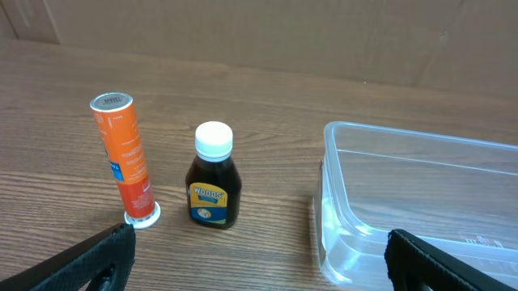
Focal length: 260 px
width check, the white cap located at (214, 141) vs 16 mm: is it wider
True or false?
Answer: True.
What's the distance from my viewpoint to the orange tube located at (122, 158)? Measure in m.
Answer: Roughly 0.199 m.
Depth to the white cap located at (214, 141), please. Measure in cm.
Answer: Roughly 20.3 cm.
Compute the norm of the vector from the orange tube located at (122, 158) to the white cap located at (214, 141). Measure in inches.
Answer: Estimated: 2.8 in.
